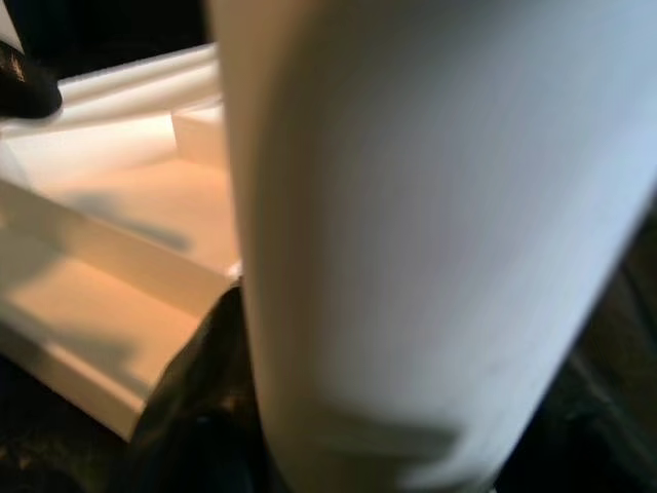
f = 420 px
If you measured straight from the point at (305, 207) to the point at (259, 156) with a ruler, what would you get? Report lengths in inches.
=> 0.3 inches
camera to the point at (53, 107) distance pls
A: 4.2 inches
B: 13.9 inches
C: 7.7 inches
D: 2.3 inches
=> A
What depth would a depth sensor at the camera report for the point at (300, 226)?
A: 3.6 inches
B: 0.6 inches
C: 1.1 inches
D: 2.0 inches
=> D
